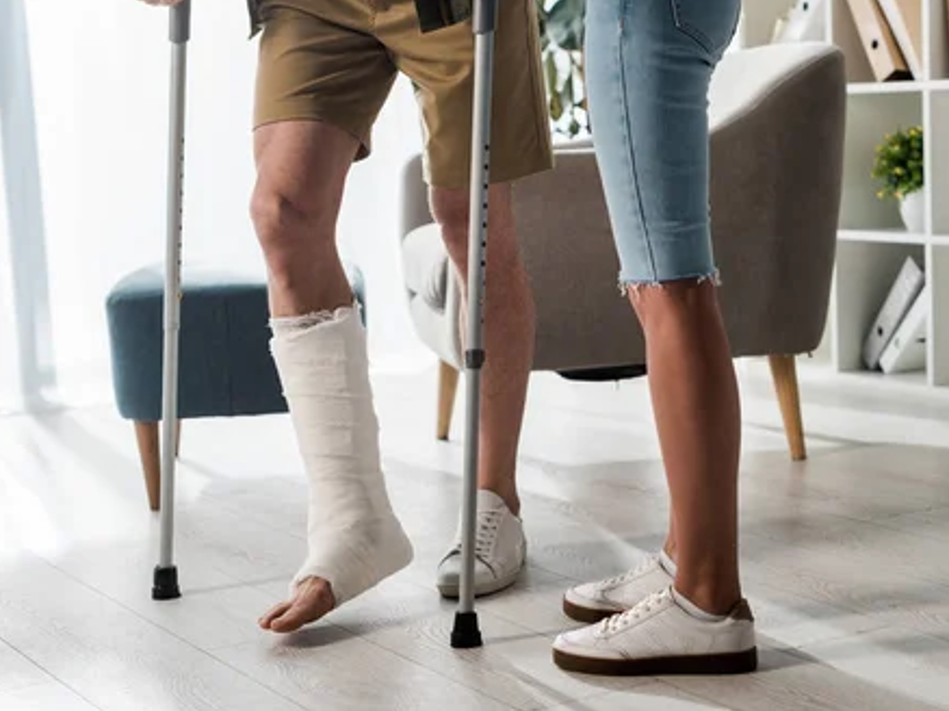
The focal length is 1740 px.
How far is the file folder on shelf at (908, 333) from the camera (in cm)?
389.6
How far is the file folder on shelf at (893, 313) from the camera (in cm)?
392.4
